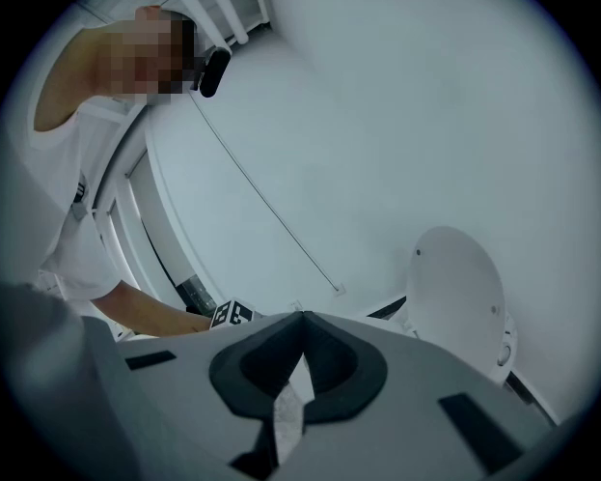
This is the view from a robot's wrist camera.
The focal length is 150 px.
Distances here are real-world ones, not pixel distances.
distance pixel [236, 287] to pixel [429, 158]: 1.690 m
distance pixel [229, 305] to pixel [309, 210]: 0.717 m
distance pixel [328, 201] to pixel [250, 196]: 0.499 m
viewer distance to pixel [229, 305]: 0.272 m
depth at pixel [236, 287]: 1.051 m
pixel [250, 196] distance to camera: 0.896 m
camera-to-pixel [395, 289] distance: 0.935 m
